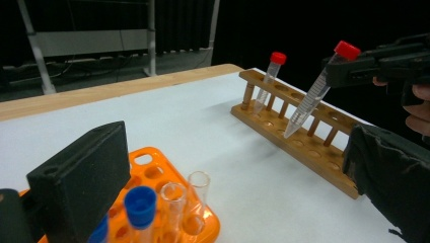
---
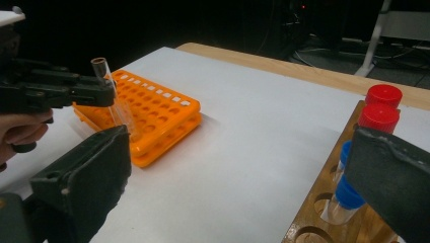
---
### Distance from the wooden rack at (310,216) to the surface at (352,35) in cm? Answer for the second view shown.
216.6cm

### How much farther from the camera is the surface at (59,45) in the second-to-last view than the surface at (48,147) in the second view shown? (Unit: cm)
102.1cm

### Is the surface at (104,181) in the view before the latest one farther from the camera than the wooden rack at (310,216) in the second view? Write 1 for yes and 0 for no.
0

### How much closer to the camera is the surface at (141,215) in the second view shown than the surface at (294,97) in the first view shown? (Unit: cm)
7.7cm

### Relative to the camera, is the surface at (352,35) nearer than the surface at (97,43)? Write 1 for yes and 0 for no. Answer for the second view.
0

